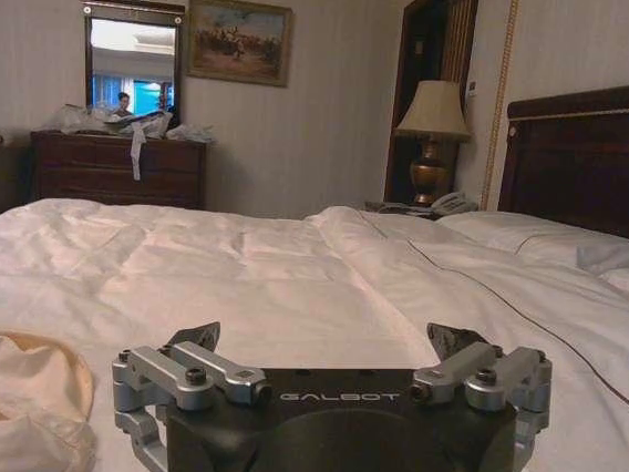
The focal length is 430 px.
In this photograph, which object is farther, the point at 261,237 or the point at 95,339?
the point at 261,237

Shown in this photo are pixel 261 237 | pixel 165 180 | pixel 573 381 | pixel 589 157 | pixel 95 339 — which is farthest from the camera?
pixel 165 180

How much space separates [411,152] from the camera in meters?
3.776

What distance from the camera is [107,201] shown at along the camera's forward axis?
307.2 centimetres

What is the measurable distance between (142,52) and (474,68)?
2462mm

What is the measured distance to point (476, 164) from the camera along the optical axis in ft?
8.360

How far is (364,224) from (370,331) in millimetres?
789

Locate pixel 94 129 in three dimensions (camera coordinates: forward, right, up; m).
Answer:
(3.031, -1.570, 0.764)

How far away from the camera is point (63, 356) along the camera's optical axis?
0.538m

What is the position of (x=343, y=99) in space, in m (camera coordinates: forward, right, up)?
(3.769, 0.253, 1.193)

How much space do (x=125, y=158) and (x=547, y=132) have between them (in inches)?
103.27

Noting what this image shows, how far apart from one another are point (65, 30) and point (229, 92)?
4.284 ft

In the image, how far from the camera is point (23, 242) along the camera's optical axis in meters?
1.087

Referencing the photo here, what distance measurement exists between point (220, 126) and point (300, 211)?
1.000 meters

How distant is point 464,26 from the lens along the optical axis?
8.825 feet

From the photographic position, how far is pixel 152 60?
3.362 m

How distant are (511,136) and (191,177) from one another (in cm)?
213.2

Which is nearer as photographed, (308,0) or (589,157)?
(589,157)

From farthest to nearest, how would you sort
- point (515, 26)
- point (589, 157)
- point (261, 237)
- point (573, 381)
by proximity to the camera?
point (515, 26) → point (589, 157) → point (261, 237) → point (573, 381)

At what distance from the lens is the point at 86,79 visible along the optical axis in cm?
328.3

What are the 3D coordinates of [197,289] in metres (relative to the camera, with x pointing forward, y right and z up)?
(0.849, -0.230, -0.106)

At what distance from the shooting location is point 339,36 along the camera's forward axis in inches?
143.58

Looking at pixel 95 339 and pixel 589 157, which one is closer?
pixel 95 339
